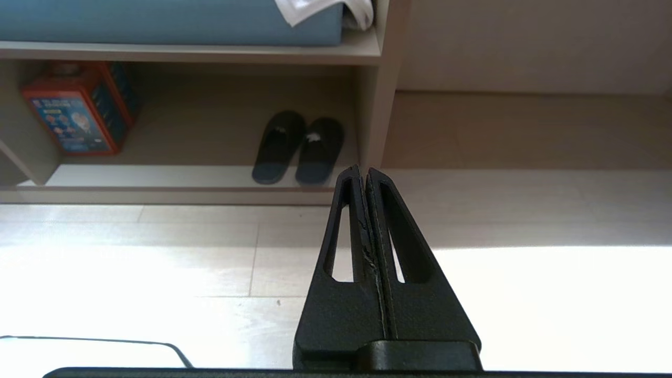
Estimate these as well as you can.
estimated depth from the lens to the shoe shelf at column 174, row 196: 86.2 cm
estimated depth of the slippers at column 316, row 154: 89.6 cm
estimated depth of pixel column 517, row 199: 95.1 cm
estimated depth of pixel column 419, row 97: 120.6 cm
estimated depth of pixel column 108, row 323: 69.9 cm
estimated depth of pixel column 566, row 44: 110.4 cm
